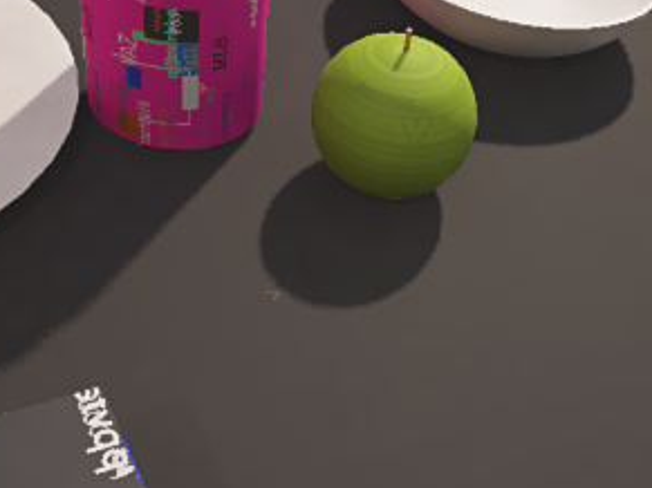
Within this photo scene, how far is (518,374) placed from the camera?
1.329ft

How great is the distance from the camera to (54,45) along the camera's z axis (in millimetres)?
506

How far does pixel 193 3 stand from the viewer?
42.8 centimetres

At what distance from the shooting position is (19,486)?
0.844 feet

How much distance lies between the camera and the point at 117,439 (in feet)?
0.887

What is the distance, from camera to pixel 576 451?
379 millimetres
